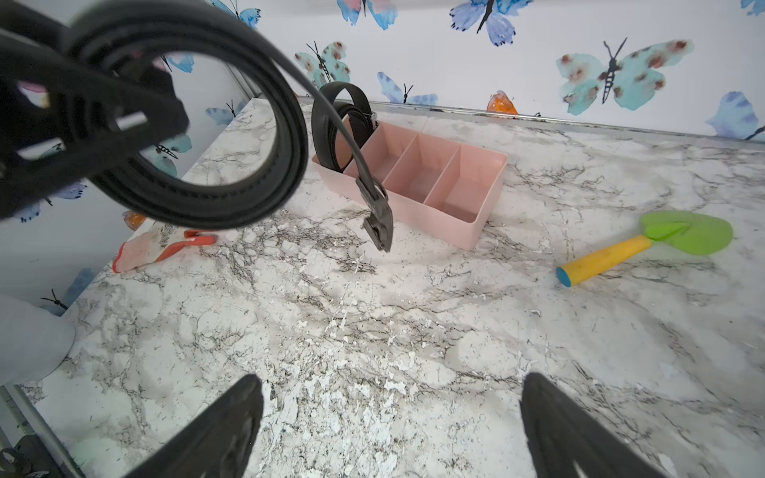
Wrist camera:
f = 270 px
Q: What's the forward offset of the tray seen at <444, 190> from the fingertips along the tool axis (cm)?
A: 33.8 cm
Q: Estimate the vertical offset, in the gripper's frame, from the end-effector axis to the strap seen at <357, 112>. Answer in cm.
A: 6.6 cm up
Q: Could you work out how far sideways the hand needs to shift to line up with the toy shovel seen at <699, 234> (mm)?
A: 356 mm to the right
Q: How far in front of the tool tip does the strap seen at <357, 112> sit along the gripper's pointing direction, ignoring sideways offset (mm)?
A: 360 mm
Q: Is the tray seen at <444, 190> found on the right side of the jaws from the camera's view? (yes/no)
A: yes
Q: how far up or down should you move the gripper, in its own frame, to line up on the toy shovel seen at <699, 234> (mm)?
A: 45 mm down
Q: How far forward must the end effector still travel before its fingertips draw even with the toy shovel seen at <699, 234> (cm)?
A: 21.3 cm
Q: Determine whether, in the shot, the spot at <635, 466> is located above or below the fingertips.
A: below
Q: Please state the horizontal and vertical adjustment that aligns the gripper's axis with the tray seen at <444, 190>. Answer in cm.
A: 9.0 cm to the right / 3.6 cm down
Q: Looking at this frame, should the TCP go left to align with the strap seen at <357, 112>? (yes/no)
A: yes
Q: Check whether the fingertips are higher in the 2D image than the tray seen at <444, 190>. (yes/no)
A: no
